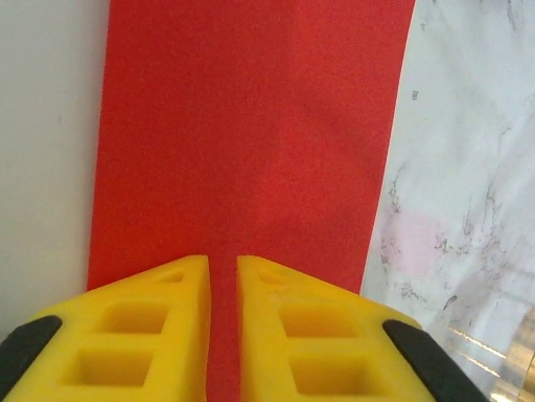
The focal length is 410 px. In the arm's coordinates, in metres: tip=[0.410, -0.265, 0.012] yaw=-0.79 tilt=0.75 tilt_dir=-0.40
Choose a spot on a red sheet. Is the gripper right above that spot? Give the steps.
Red sheet: pixel (259, 19)
Going straight down, the gripper lands at: (219, 274)
Gap right in the picture ≈ 0.012 m
Gap up in the picture ≈ 0.057 m
Picture right, in the arm's axes = (cos(yaw), sin(yaw)) = (cos(-0.79), sin(-0.79)) = (0.704, -0.710)
Picture up, in the arm's axes = (-sin(yaw), cos(yaw)) = (0.710, 0.704)
Move = gap right × picture right + gap up × picture up = 0.012 × (0.704, -0.710) + 0.057 × (0.710, 0.704) = (0.049, 0.032) m
New position = tip + move = (0.410, -0.265) + (0.049, 0.032) = (0.459, -0.233) m
Distance to move = √(0.049² + 0.032²) = 0.059 m
Lined up (within 0.02 m)? 0.059 ≥ 0.02, so no
